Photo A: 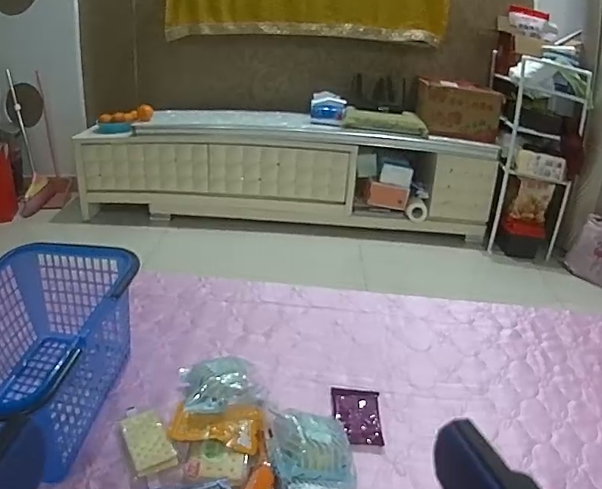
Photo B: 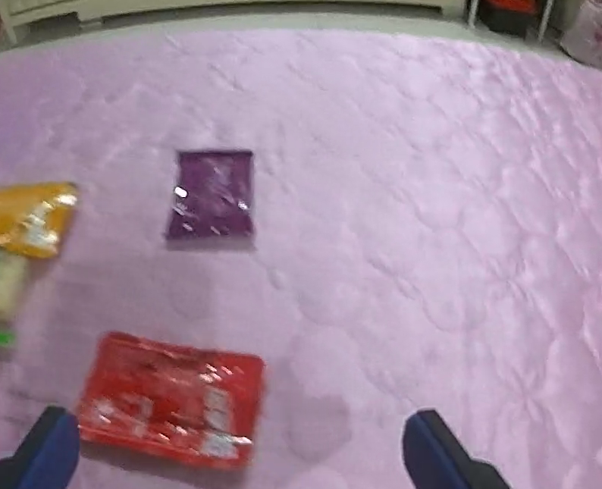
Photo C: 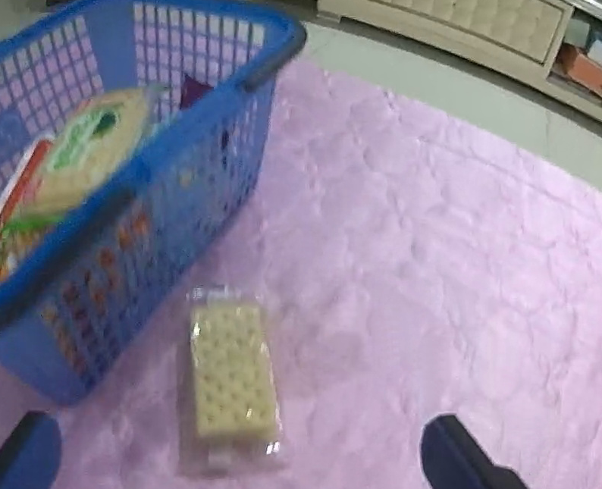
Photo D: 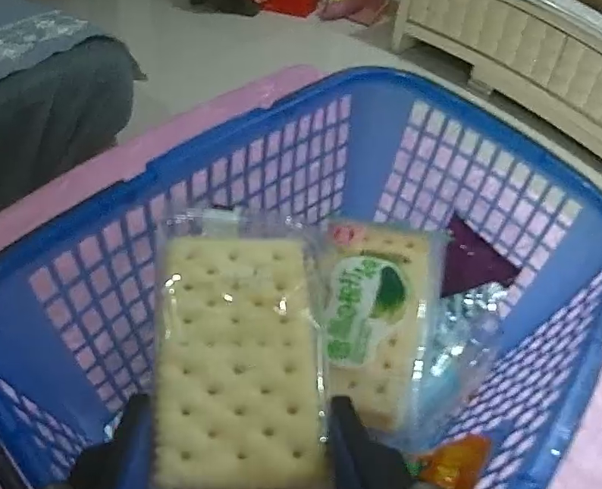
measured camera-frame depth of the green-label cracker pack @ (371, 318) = 0.2 m
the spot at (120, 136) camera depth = 1.1 m
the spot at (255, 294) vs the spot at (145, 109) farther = the spot at (145, 109)
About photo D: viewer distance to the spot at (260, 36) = 1.6 m
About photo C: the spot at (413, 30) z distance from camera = 1.4 m
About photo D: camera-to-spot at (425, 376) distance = 0.2 m
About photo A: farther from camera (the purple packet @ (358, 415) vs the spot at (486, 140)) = the spot at (486, 140)
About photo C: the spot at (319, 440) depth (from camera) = 0.2 m
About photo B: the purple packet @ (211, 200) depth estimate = 0.3 m
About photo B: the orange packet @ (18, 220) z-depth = 0.3 m
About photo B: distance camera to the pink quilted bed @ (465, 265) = 0.3 m
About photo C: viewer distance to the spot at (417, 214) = 0.3 m
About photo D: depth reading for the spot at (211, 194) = 0.2 m
